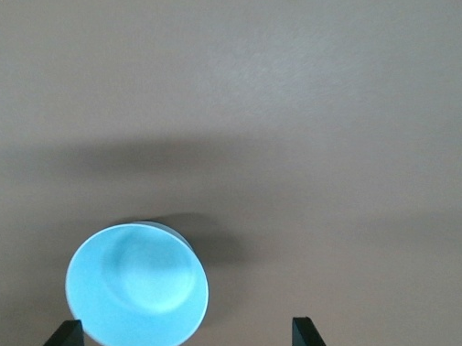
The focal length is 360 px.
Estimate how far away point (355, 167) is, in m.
0.313
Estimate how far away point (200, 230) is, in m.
0.334
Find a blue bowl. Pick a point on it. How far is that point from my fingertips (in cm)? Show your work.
Where the fingertips would meet: at (188, 326), depth: about 16.4 cm
Blue bowl: at (137, 292), depth: about 35.0 cm
Ahead = object depth - fingertip depth = 35.0 - 16.4 = 18.6 cm
Right of the fingertips: about -6.3 cm
Down from the fingertips: about 3.4 cm
Straight-line distance = sqrt(ahead^2 + right^2 + down^2) = sqrt(18.6^2 + (-6.3)^2 + 3.4^2) = 19.9 cm
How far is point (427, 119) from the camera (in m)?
0.301
